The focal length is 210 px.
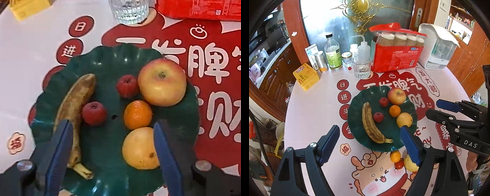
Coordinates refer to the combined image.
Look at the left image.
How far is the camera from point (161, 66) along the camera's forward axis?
0.269 meters

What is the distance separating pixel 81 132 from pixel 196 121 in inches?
6.35

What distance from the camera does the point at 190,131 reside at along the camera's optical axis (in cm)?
26.3

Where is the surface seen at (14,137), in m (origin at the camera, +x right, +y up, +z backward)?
(-0.179, -0.072, -0.328)

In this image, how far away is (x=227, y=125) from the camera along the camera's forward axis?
0.916 feet

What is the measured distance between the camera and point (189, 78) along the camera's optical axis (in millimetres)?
325

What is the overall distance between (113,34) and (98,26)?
4.3cm

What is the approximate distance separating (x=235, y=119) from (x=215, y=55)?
119 millimetres

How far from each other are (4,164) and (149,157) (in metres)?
0.240

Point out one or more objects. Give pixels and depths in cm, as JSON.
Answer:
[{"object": "yellow-orange fruit", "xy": [140, 148], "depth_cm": 23.6}]

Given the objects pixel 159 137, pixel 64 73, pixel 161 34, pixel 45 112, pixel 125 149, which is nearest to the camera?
pixel 159 137

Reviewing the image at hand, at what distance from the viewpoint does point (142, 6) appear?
1.231 ft

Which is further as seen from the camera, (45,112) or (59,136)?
(45,112)

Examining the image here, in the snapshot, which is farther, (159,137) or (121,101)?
(121,101)

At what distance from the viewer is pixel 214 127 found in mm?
282

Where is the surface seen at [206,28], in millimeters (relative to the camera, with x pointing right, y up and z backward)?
(166, 128, -366)

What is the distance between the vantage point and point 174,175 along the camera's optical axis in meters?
0.083

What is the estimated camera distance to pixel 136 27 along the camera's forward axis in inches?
15.55
